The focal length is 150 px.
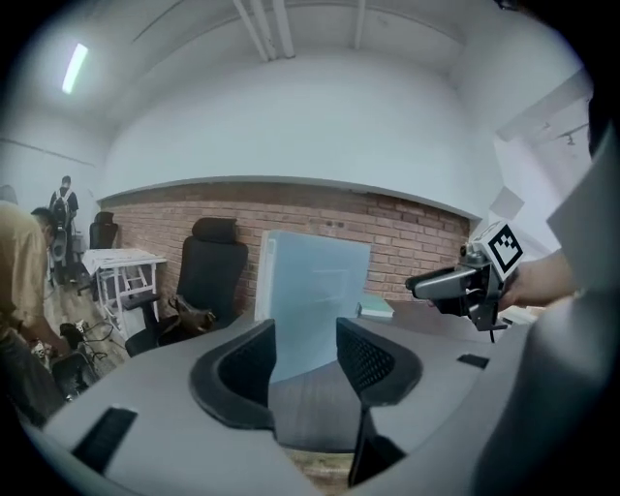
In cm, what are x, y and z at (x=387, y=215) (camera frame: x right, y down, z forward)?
(53.5, -21.5, 88.8)

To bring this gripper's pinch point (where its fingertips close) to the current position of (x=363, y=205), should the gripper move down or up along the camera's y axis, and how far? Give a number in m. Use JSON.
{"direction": "up", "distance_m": 0.329}

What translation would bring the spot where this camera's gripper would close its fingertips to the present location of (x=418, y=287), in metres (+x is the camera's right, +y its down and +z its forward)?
(0.143, 0.001, 0.059)

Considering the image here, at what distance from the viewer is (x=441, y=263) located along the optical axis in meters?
0.85

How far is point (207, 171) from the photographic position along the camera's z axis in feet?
2.81

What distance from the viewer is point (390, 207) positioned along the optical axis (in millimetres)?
885

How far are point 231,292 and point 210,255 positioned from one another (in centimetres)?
28.5

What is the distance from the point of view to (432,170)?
713 millimetres

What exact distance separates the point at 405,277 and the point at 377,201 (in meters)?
0.56

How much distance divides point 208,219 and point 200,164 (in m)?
0.45

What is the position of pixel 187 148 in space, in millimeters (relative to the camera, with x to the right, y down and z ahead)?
(-1004, -832, 874)

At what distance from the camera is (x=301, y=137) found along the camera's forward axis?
785 millimetres

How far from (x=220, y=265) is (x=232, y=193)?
544 millimetres

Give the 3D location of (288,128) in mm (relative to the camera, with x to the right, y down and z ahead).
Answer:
(-125, -779, 790)

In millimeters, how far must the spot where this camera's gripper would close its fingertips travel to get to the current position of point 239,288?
1043

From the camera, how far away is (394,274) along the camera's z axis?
0.89 meters

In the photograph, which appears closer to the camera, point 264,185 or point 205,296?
point 205,296

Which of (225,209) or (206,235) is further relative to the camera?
(225,209)

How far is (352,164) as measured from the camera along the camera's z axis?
30.10 inches

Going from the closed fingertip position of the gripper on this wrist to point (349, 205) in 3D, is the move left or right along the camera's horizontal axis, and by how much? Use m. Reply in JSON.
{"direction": "right", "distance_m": 0.264}

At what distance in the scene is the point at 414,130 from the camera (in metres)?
0.71

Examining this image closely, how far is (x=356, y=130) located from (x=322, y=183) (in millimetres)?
424

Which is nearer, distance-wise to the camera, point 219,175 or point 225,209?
point 219,175

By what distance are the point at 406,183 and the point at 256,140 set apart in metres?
0.99

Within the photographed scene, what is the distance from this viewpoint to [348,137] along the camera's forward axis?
0.76 metres
